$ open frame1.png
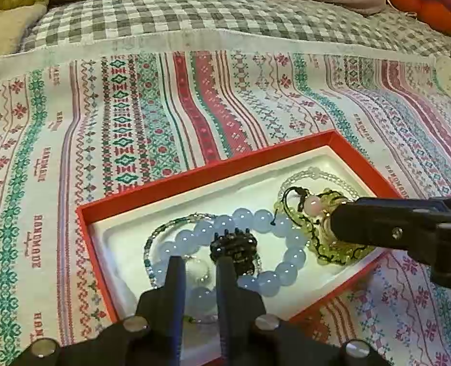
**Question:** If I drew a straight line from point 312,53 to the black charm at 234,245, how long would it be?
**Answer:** around 31.7cm

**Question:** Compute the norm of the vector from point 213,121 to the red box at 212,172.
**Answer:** around 11.5cm

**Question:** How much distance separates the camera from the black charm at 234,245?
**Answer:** around 14.2cm

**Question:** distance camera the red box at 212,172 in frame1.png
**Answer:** around 16.9cm

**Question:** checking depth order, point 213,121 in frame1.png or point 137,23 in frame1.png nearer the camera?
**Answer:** point 213,121 in frame1.png

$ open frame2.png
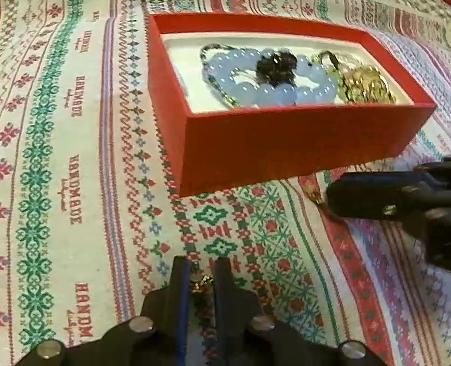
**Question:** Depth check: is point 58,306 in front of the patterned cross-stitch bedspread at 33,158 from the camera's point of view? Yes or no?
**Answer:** yes

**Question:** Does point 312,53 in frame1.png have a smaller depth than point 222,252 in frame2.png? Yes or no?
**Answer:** no

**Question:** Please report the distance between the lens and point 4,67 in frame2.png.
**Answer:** around 19.5cm

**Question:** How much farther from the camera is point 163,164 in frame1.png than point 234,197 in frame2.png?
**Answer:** 7.2cm

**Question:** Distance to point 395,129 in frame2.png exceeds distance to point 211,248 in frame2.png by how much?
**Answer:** around 3.2cm

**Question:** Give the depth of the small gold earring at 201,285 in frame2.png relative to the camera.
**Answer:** around 13.0cm

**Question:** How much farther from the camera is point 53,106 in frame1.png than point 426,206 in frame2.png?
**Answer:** 17.8cm

